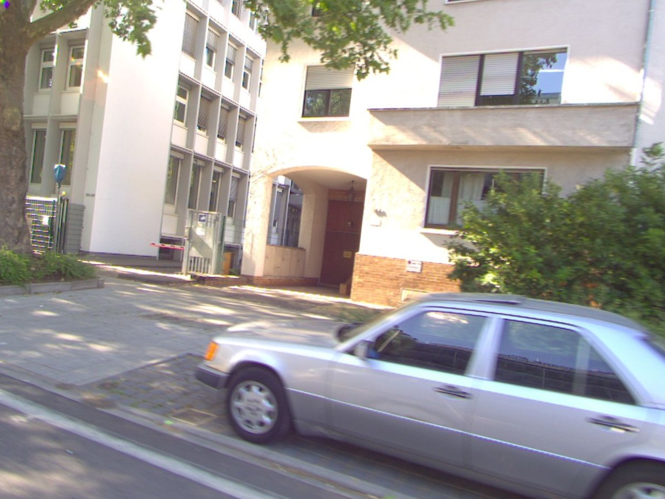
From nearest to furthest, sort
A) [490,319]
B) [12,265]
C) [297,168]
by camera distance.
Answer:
[490,319] → [12,265] → [297,168]

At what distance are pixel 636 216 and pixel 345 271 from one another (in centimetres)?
1362

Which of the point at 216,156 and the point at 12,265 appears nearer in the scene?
the point at 12,265

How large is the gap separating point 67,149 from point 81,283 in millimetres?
13924

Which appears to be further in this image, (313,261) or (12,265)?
(313,261)

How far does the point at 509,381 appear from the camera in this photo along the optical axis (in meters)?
3.79

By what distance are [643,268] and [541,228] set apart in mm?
1908

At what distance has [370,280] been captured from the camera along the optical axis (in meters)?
16.0

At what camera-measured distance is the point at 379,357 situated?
4329mm

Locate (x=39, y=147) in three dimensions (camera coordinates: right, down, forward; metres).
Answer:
(-13.38, -4.49, 23.32)

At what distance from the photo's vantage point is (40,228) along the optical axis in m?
21.1

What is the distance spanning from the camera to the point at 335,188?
75.6ft

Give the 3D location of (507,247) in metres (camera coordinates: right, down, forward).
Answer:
(3.45, -0.03, 11.15)

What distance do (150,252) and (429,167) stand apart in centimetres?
1468

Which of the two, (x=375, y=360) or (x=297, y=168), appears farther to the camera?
(x=297, y=168)

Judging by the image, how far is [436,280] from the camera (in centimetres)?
1523

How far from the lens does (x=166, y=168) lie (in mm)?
25272

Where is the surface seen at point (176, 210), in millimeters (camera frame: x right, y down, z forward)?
(-8103, -1912, 27072)

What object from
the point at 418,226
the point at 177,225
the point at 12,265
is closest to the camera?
the point at 12,265

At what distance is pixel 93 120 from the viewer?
70.9ft

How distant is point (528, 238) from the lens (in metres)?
10.9

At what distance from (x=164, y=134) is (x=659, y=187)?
20.2 meters

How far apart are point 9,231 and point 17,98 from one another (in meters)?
2.64
